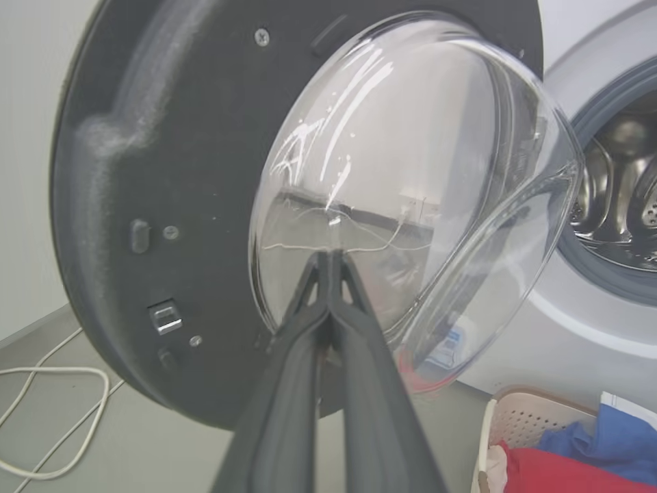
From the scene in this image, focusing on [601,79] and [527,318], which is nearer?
[601,79]

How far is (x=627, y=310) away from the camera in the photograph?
46.3 centimetres

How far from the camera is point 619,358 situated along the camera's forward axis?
484 mm

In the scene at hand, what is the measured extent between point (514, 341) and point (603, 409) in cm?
15.1

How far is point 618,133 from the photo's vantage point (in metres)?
0.649

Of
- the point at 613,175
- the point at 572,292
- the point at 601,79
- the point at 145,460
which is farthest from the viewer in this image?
the point at 613,175

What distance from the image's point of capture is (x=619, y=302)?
464 millimetres

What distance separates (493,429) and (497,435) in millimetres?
33

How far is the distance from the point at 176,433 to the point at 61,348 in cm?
41.2

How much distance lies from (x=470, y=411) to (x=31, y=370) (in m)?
0.942

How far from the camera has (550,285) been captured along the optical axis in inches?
19.82

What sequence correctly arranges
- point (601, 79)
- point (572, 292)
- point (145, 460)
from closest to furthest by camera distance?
point (601, 79) < point (572, 292) < point (145, 460)

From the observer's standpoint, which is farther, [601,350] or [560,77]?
[601,350]

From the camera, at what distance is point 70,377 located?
0.739 m

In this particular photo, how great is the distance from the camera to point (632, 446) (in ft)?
1.434

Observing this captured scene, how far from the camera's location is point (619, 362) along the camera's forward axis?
0.486 metres

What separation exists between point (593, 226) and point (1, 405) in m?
1.347

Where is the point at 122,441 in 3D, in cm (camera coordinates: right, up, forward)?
(-36.8, -34.9, 61.4)

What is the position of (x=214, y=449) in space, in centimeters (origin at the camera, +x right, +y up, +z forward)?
(-19.9, -35.4, 59.7)

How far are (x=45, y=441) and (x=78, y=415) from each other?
0.202 ft

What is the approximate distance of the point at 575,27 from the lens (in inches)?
13.57

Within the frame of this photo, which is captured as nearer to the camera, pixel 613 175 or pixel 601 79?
pixel 601 79

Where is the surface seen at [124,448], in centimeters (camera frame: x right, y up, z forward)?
(-35.9, -35.6, 60.1)
